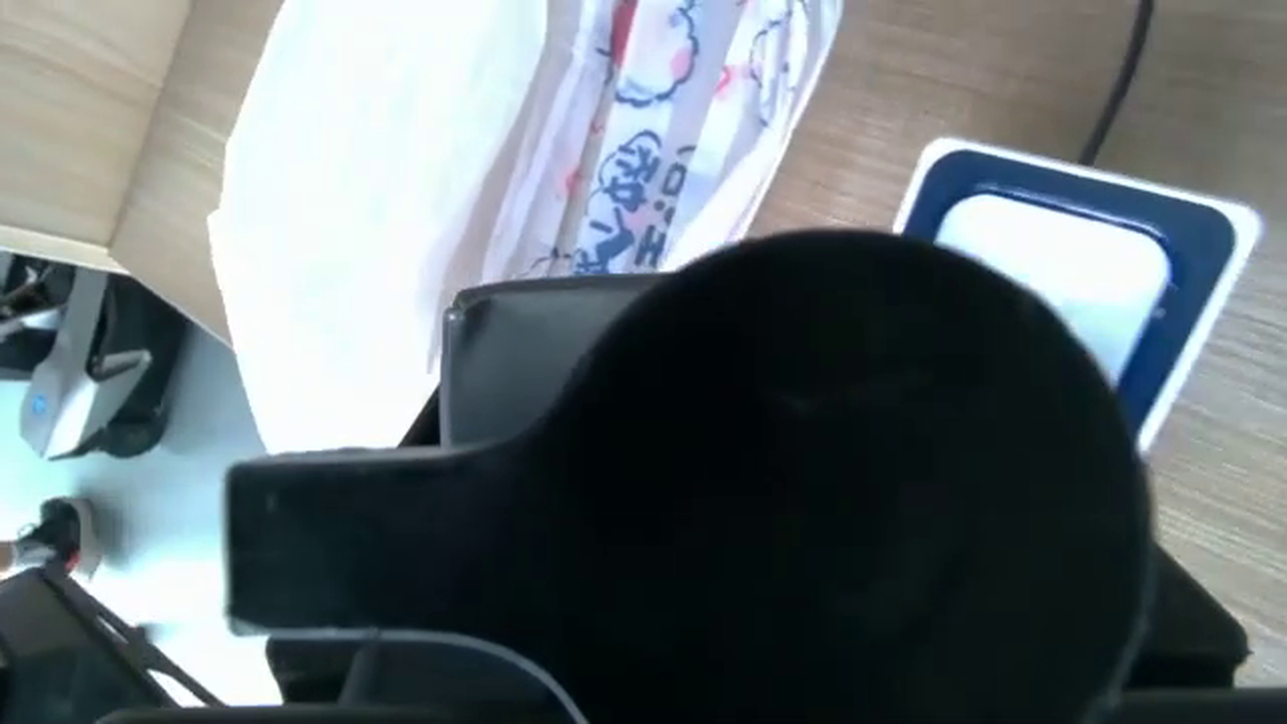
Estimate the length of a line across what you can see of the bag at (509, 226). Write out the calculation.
True size ≈ 20.6 cm
Edge pixels: (210, 226), (747, 226)
Size in pixels = 747 − 210 = 537 px
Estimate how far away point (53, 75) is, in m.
0.477
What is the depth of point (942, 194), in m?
0.216
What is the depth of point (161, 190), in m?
0.520
